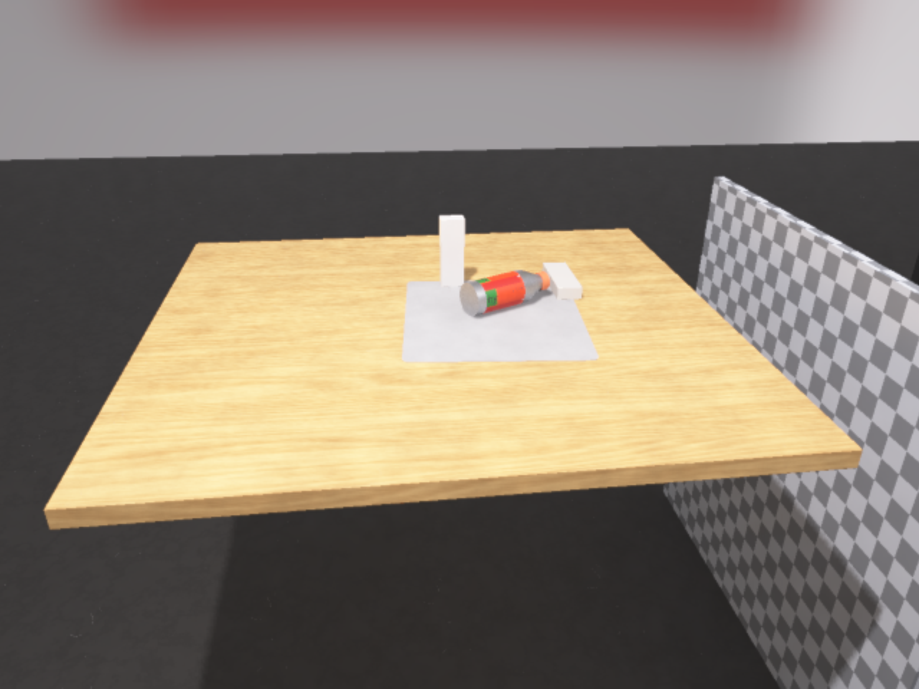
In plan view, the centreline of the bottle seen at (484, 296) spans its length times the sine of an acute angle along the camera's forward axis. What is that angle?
approx. 33°
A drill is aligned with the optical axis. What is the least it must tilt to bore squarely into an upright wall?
approx. 27°
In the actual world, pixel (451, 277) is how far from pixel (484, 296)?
approx. 144 mm
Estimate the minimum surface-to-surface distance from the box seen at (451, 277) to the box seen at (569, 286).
approx. 146 mm
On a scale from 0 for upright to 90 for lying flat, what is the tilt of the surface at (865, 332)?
approx. 0°
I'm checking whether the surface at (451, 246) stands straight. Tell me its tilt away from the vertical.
approx. 0°
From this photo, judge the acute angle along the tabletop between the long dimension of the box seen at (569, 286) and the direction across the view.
approx. 83°
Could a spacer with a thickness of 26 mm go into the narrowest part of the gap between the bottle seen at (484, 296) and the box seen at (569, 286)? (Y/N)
N
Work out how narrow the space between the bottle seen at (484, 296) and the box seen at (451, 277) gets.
approx. 78 mm
